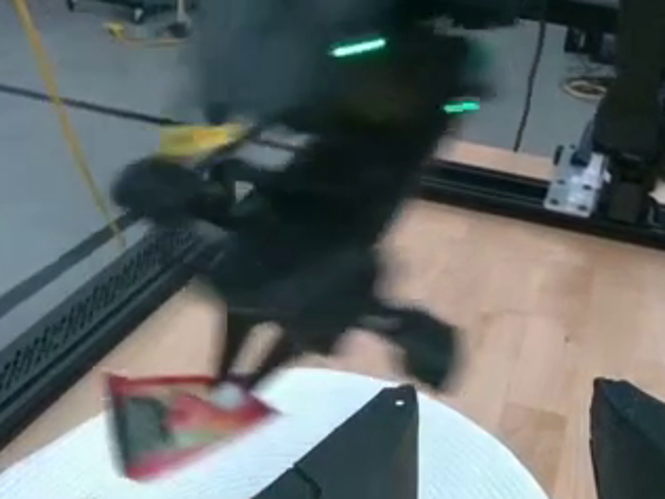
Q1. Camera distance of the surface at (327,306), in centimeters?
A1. 26.0 cm

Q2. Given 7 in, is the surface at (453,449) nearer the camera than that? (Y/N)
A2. N

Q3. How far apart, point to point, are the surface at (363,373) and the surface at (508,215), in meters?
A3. 0.298 m

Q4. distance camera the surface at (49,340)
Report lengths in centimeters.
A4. 54.3 cm

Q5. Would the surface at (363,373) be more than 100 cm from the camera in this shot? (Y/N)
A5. N

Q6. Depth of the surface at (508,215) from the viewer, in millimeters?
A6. 726 mm

